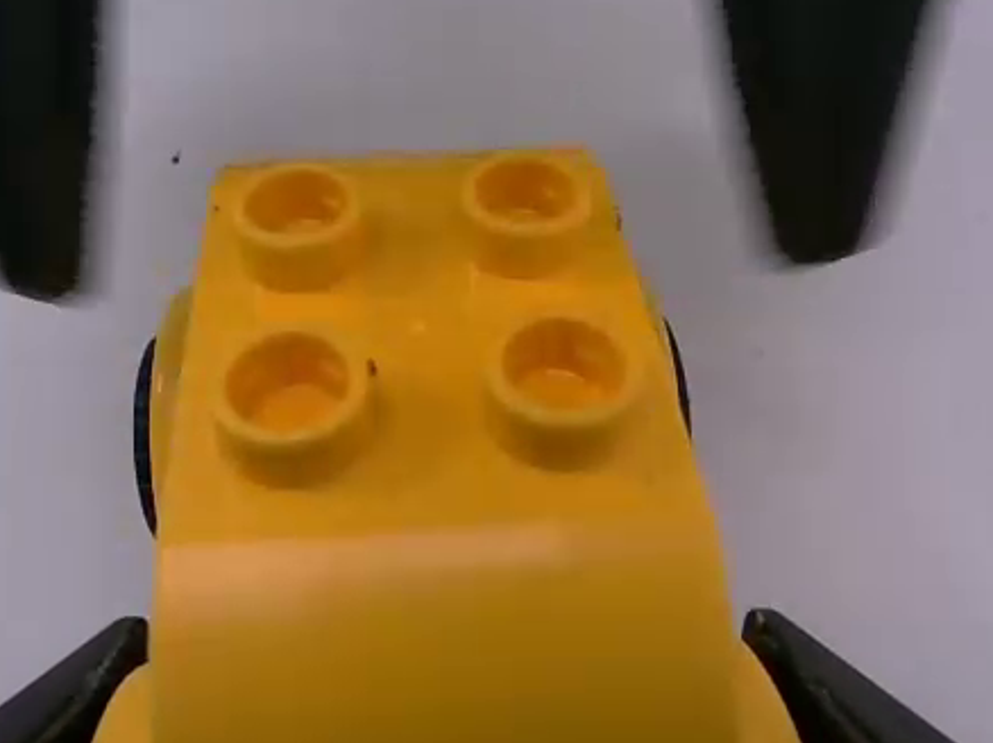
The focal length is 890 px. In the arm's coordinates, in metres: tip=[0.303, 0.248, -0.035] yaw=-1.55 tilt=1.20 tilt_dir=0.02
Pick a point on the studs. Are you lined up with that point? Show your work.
Studs: at (295, 386)
Spot straight below the gripper: (451, 666)
Gap right in the image ~ -0.010 m
Gap up in the image ~ -0.001 m
Image right, in the arm's axes = (cos(yaw), sin(yaw)) = (cos(-1.55), sin(-1.55)) = (0.021, -1.000)
Image up, in the arm's axes = (-sin(yaw), cos(yaw)) = (1.000, 0.021)
Move = gap right * image right + gap up * image up = -0.010 * (0.021, -1.000) + (-0.001) * (1.000, 0.021) = (-0.001, 0.010) m
New position = tip + move = (0.303, 0.248) + (-0.001, 0.010) = (0.302, 0.258) m
Length of the move = sqrt((-0.001)**2 + 0.010**2) = 0.010 m
Lined up (within 0.02 m)? 0.010 < 0.02, so yes
